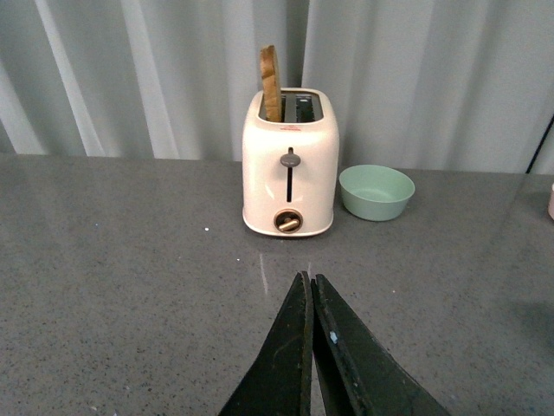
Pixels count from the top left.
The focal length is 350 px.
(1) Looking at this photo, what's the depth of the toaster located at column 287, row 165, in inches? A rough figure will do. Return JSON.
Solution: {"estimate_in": 16}
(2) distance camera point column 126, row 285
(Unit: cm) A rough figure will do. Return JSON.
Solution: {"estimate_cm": 43}
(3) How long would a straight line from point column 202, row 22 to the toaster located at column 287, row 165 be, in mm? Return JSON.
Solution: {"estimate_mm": 369}
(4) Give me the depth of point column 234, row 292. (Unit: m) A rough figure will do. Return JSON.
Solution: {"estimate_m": 0.42}
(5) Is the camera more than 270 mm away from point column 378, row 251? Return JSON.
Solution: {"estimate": true}
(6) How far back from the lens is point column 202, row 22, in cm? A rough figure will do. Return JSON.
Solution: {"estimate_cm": 59}
